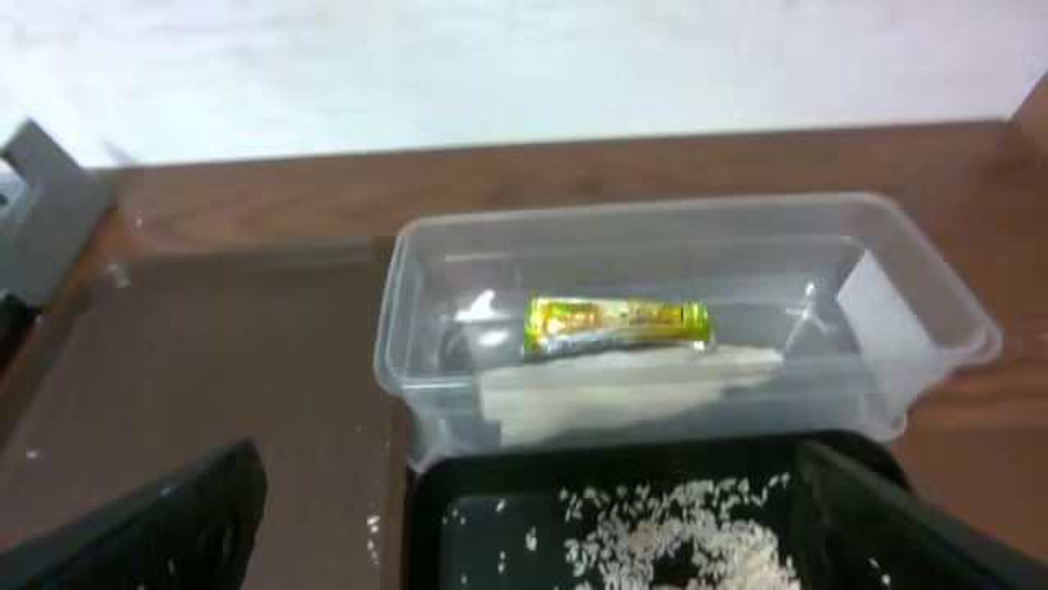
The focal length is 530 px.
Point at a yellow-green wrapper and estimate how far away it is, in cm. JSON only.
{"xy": [573, 326], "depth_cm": 38.0}
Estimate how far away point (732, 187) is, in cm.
51.0
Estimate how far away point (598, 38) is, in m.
0.490
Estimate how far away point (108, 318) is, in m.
0.436
